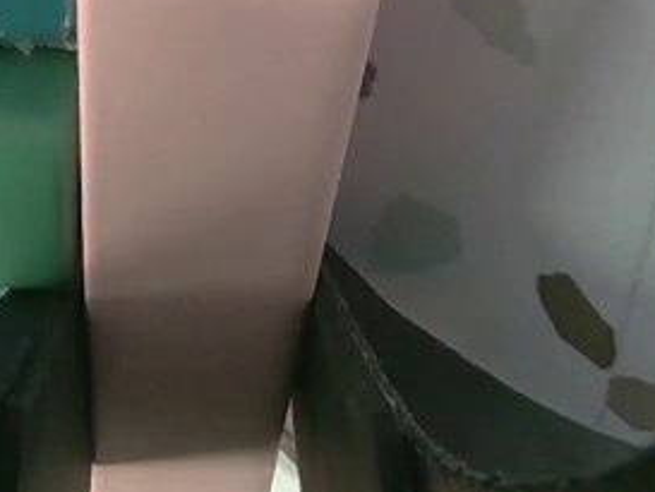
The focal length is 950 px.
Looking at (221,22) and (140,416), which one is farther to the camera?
(140,416)

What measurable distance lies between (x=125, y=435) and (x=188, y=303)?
28 mm

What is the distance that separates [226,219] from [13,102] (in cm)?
2.7

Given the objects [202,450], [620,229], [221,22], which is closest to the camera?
[221,22]

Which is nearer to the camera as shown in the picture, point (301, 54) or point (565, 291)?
point (301, 54)

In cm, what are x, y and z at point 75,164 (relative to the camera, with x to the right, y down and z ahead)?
(-2.8, -0.9, 10.3)

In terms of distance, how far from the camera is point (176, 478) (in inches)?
5.50

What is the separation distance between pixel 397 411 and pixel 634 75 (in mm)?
46

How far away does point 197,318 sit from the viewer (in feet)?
0.380

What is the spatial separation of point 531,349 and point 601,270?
0.76 inches

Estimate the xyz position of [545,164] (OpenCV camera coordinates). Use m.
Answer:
(0.026, -0.010, 0.117)

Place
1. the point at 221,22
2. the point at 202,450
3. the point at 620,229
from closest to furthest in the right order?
the point at 221,22 → the point at 620,229 → the point at 202,450

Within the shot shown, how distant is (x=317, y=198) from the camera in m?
0.106

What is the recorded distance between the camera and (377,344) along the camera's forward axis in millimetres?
103

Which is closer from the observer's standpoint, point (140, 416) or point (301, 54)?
point (301, 54)

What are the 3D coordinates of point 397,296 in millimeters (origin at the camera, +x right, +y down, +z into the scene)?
(10, 7, 149)

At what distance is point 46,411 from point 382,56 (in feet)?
0.211

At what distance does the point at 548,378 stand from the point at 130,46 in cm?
7.7

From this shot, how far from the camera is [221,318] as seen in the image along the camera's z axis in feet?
0.382

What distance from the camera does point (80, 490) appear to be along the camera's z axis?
0.388 ft

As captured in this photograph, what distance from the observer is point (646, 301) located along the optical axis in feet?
0.388

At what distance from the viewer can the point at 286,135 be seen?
99 millimetres

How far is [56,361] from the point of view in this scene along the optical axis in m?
0.093
